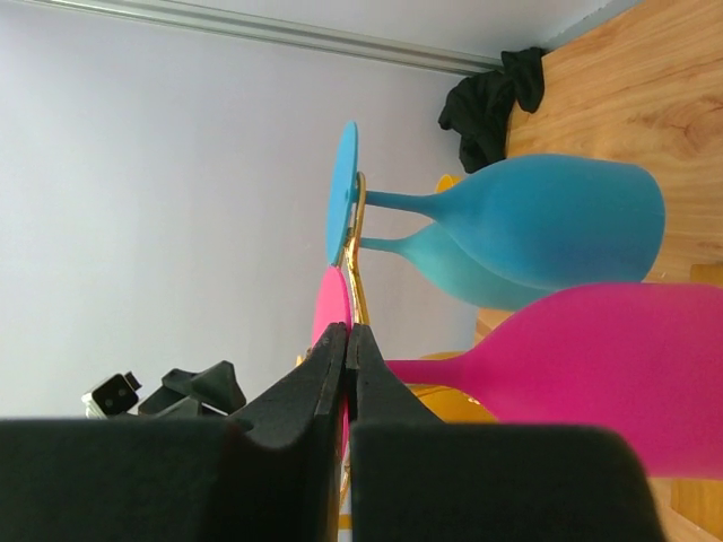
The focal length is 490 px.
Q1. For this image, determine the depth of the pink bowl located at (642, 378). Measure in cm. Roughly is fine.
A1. About 17cm

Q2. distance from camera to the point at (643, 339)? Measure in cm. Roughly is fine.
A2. About 17cm

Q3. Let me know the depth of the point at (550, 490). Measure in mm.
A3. About 30mm

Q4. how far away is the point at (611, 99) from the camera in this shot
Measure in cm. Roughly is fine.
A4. About 56cm

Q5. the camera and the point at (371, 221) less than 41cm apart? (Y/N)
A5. N

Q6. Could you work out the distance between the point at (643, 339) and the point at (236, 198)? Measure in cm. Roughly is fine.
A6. About 77cm

